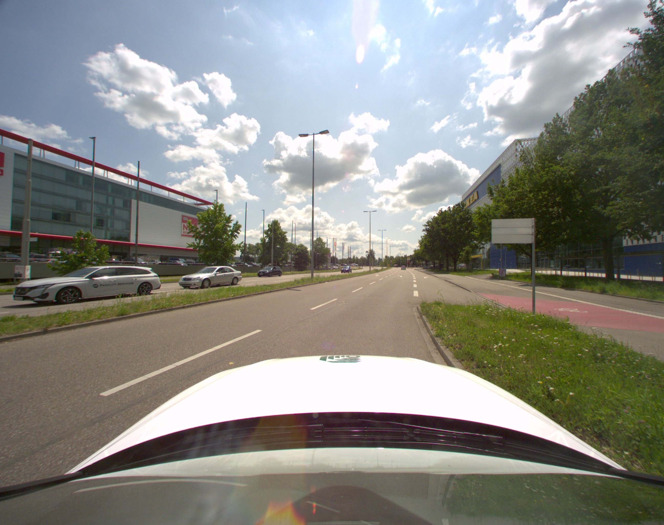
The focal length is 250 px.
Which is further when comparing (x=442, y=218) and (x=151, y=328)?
(x=442, y=218)

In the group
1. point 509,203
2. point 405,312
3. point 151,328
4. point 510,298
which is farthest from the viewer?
point 509,203

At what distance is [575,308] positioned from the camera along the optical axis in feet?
30.5

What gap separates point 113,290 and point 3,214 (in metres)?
76.0

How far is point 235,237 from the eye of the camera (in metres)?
36.6

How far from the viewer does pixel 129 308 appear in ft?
23.9

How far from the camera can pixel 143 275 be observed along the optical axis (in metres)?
12.1

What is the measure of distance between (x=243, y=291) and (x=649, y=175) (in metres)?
19.3

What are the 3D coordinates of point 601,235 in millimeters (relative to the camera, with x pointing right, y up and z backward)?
(22440, 2124, -21064)

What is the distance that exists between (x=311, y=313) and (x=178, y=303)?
439 centimetres

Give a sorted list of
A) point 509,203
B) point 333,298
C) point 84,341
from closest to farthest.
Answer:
point 84,341 < point 333,298 < point 509,203

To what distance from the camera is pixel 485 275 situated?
34130 mm

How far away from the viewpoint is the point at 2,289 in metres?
14.9

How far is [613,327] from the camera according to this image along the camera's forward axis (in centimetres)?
635

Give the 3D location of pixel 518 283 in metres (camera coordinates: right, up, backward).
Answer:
(15.31, -1.87, -20.95)

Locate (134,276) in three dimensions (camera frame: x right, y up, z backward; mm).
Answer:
(-9471, -706, -11667)

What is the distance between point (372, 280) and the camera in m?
24.1

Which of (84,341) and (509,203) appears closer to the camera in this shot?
(84,341)

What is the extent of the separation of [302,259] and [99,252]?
41937 millimetres

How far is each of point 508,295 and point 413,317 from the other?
9488 mm

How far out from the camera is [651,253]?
24300 mm

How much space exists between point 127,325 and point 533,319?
9753 mm
